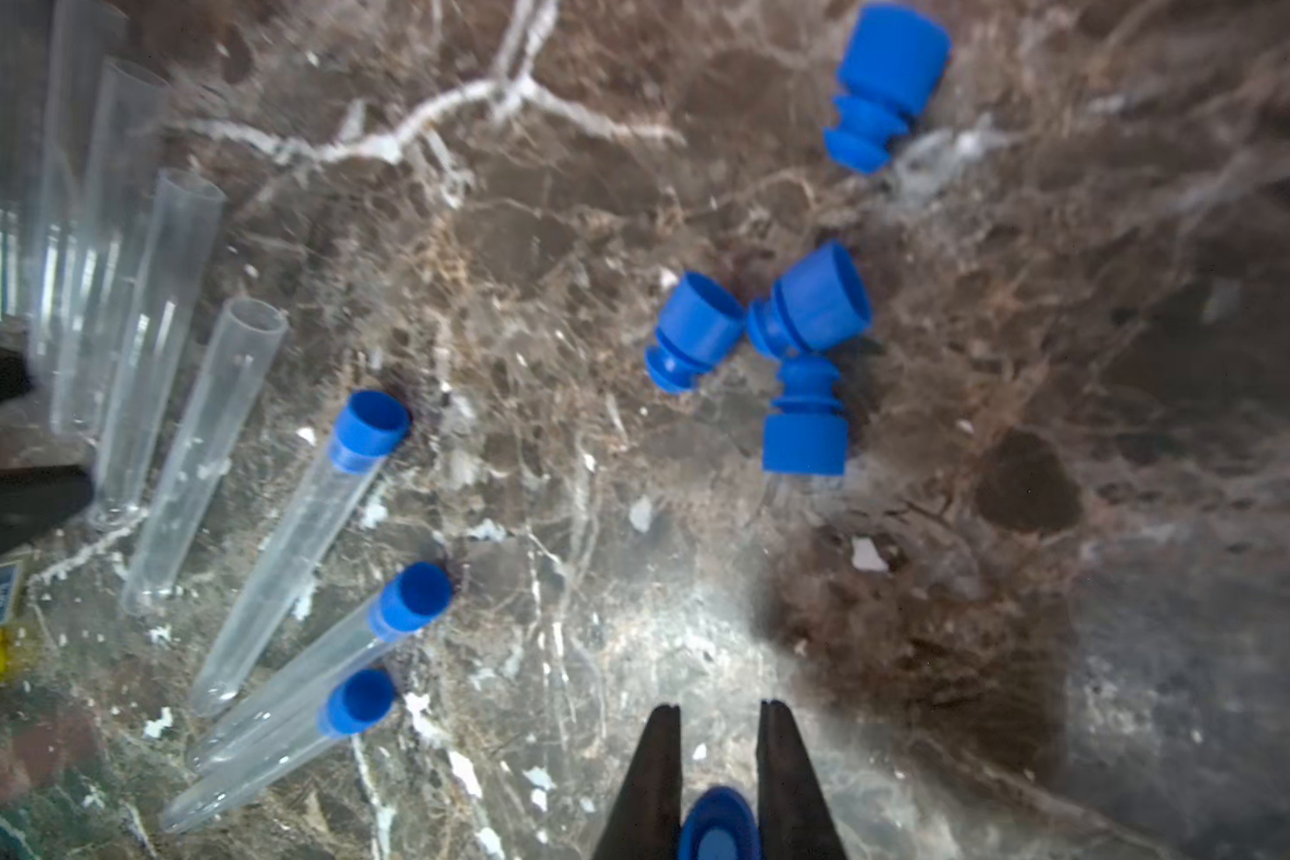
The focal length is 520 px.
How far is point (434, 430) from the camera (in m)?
0.15
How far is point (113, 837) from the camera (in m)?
0.27
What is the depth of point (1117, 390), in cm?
8.5
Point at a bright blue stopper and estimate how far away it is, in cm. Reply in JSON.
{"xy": [373, 420], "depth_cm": 14.1}
